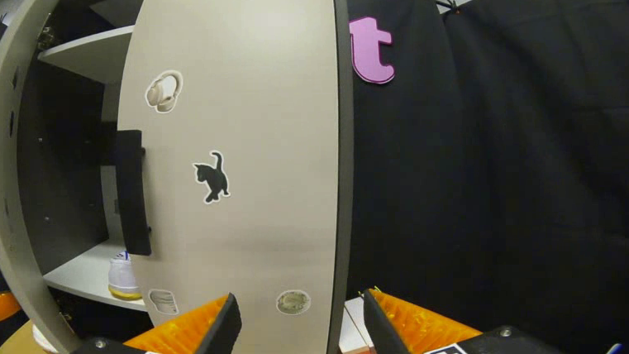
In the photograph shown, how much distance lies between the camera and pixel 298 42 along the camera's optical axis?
27.9cm

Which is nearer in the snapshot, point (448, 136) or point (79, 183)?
point (79, 183)

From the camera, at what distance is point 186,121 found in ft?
0.866

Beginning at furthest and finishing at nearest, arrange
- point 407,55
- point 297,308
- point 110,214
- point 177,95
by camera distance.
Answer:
point 407,55 → point 110,214 → point 297,308 → point 177,95

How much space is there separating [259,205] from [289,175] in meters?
0.052

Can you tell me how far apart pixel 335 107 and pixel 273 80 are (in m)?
0.080

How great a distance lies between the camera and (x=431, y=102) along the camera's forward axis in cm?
93.8

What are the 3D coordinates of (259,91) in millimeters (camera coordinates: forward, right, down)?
(277, -61, -110)

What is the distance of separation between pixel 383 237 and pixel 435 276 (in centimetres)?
35.9

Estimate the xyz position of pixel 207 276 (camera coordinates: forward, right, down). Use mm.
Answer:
(287, -131, 143)

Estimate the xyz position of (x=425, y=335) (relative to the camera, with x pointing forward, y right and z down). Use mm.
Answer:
(89, 51, 80)

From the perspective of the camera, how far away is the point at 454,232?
0.927 metres

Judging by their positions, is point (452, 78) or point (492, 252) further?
point (452, 78)

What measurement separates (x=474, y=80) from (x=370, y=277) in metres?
0.972

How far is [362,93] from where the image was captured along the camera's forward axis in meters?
0.869

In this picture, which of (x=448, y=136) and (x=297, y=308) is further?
(x=448, y=136)

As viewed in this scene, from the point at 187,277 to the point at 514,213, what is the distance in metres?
0.957

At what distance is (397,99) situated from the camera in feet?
2.987

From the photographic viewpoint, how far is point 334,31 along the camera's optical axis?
0.286 m

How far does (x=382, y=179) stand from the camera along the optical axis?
906 millimetres

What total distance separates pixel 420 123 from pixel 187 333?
39.87 inches

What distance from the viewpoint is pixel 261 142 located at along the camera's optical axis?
0.283 meters

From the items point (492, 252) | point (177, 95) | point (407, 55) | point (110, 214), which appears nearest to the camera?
point (177, 95)
